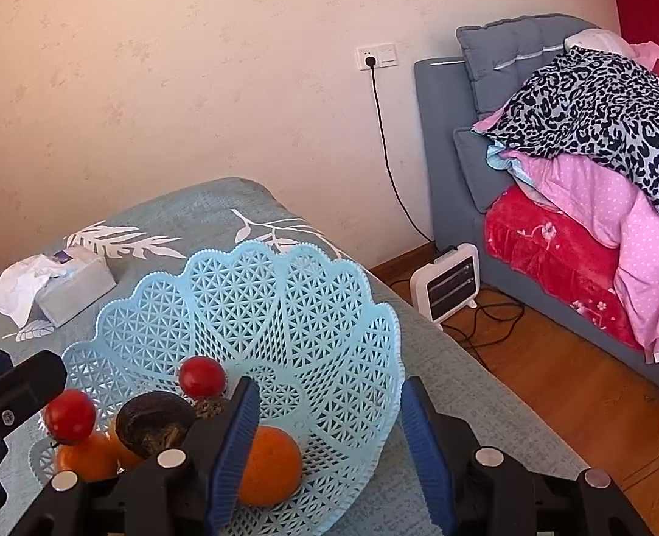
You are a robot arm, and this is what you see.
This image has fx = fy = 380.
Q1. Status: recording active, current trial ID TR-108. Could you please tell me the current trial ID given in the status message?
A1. Trial ID TR-108

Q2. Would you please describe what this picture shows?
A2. A gripper is held over a light blue openwork basket of fruit on a cloth-covered table, with a small white heater on the wooden floor and a bed piled with bedding in the background.

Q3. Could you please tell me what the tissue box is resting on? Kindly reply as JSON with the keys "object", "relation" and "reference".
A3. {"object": "tissue box", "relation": "on", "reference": "cloth-covered table"}

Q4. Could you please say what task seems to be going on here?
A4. The gripper seems to be picking up fruit from, or placing it into, the basket.

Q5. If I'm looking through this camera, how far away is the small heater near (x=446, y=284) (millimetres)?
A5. around 1262 mm

